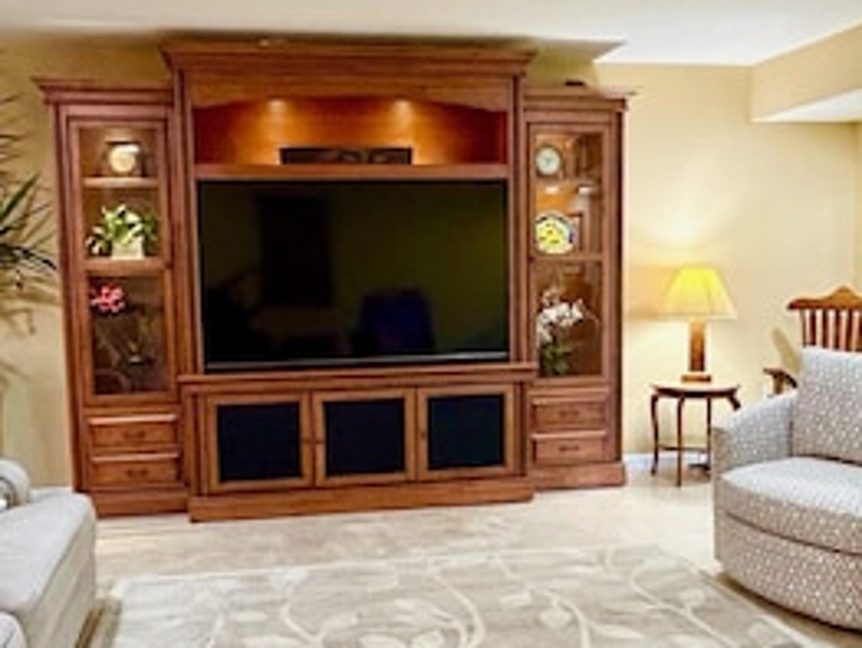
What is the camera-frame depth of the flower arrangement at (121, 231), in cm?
494.5
